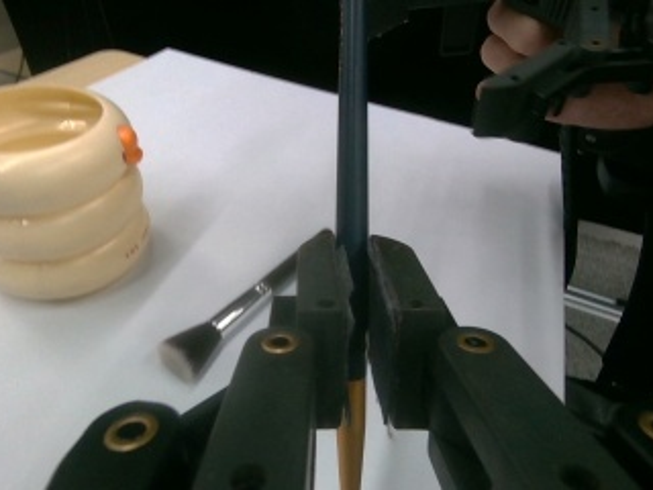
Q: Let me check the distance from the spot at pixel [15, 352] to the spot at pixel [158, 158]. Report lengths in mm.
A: That's roughly 207 millimeters.
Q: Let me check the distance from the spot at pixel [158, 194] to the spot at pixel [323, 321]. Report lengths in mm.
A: That's roughly 316 millimeters.
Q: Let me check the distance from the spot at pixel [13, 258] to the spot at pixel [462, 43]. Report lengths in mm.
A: That's roughly 267 millimeters.
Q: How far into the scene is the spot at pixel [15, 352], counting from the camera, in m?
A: Looks like 0.235 meters.
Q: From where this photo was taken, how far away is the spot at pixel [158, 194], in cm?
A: Looks like 35.1 centimeters.
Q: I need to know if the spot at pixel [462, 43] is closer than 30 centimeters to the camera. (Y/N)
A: Y
